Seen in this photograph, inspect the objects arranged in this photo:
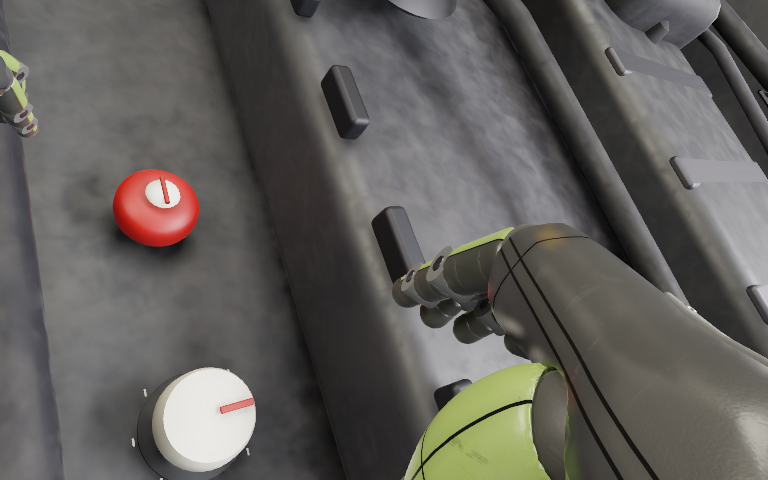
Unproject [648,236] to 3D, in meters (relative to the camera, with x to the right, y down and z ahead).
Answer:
(0.357, -0.005, 0.673)

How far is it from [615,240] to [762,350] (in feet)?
0.86

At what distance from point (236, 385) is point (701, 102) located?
3.303ft

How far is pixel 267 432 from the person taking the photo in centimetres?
62.6

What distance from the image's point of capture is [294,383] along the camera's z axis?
0.67 metres

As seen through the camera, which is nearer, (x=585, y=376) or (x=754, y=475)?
(x=754, y=475)

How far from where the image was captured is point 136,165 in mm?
691

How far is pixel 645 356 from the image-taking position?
8.1 cm

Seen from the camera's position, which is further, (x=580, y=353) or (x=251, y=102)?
(x=251, y=102)

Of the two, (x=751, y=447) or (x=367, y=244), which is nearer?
(x=751, y=447)

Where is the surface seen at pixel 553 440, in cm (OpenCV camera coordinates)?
(3.0, 3.5, 8.8)

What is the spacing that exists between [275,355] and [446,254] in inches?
21.47

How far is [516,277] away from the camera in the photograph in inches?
4.78

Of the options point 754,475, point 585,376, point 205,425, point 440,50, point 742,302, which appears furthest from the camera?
point 440,50

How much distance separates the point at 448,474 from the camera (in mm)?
99

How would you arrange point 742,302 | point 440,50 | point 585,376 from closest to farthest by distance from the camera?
point 585,376
point 742,302
point 440,50

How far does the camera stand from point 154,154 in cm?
71.4

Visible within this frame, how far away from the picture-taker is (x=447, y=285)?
0.579 ft

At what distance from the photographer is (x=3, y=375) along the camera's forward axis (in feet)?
1.20

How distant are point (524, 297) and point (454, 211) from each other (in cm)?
56.3

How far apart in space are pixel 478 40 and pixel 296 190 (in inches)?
19.96

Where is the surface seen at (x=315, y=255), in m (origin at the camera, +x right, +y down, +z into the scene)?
(-0.088, 0.020, 0.643)

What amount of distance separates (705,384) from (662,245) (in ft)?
2.69
